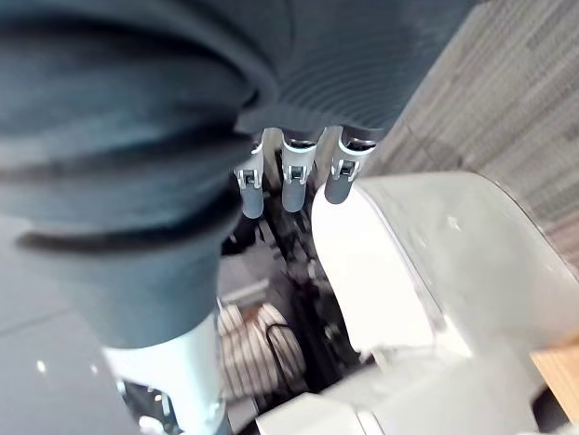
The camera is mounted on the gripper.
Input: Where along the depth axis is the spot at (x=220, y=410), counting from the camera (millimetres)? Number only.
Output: 81
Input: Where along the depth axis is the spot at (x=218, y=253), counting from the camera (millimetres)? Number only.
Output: 64
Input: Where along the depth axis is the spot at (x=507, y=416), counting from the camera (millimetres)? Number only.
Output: 439
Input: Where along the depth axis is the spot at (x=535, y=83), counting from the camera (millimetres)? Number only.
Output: 566
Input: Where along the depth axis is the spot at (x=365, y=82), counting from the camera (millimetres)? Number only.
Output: 70
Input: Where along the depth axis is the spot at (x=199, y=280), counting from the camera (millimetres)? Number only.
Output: 60
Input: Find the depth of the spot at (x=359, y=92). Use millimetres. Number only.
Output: 73
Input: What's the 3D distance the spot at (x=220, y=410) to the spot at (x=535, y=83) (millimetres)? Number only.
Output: 766
